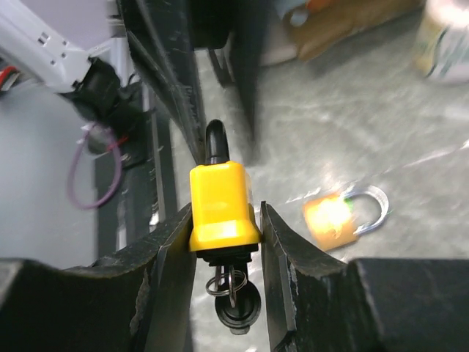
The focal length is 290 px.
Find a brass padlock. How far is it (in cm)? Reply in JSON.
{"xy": [330, 219], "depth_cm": 36.9}
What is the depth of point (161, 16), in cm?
11.3
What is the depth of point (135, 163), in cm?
52.5
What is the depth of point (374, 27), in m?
0.49
